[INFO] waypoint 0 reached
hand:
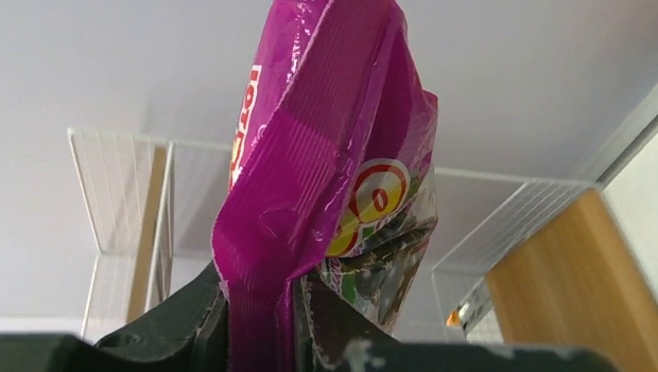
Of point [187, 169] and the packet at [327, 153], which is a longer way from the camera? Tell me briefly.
Point [187, 169] is more distant.

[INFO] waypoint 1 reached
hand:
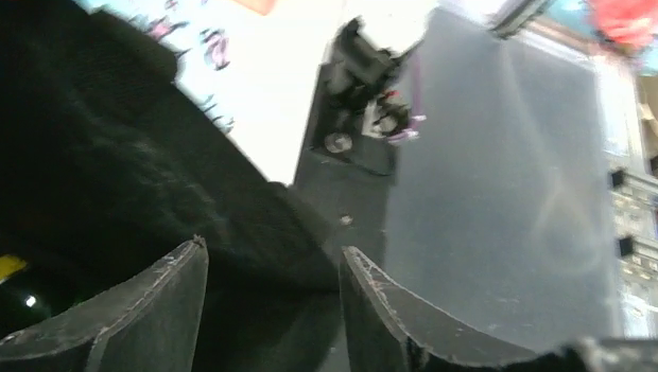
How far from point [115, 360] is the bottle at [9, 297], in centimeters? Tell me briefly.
Close to 35.3 centimeters.

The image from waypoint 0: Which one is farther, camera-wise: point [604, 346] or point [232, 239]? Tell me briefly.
Point [604, 346] is the farther one.

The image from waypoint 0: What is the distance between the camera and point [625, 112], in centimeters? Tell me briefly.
44.3 centimeters.

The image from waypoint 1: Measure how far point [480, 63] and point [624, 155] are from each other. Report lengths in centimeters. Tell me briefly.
About 29.6 centimeters, straight-line.

